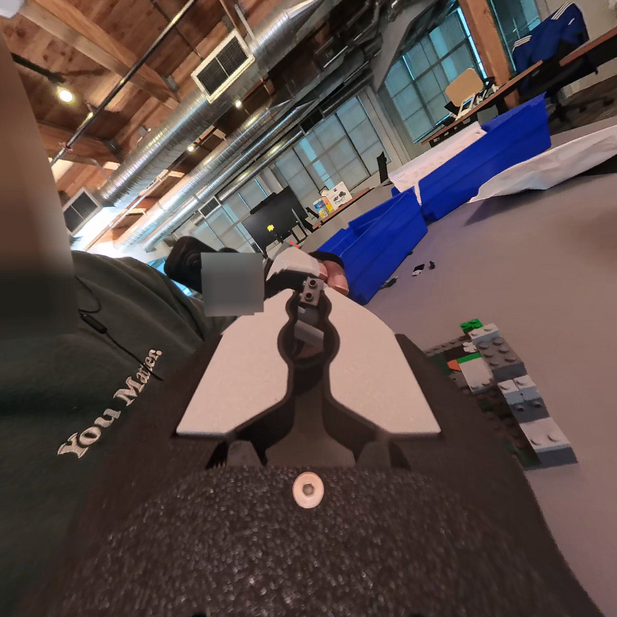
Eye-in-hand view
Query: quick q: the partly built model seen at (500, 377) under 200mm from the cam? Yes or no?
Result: Yes
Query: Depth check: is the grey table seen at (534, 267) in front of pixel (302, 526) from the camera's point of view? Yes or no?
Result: No
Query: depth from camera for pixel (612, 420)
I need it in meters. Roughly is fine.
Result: About 0.14m
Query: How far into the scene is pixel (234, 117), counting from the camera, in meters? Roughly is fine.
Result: About 4.98m
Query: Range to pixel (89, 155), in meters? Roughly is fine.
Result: About 3.33m
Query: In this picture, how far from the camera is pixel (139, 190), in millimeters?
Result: About 3723mm
